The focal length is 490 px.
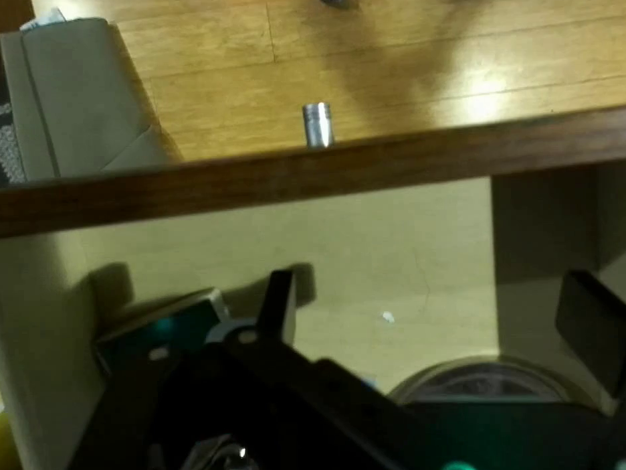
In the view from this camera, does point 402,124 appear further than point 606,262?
Yes

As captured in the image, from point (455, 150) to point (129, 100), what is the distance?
1.173 metres

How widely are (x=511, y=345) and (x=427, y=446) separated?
0.224m

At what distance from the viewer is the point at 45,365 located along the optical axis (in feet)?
0.717

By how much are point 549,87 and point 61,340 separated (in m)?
1.230

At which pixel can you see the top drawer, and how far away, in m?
(423, 229), 0.262 m

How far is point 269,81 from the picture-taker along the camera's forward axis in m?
1.191

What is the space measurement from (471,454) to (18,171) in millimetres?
1362

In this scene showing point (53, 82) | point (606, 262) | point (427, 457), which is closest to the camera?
point (427, 457)

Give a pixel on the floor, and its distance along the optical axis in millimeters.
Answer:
(543, 36), 1141 millimeters

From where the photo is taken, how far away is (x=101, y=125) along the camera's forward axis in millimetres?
1145

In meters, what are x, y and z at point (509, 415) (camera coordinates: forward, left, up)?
(0.091, -0.037, -0.034)

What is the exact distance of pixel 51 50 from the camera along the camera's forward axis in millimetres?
1114

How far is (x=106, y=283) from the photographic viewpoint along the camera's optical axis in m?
0.273

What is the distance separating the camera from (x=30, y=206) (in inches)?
5.72

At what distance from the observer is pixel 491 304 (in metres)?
0.269

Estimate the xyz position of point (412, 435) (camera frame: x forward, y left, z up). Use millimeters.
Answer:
(75, -16, -31)

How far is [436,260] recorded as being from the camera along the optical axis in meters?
0.265

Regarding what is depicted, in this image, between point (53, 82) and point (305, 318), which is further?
point (53, 82)
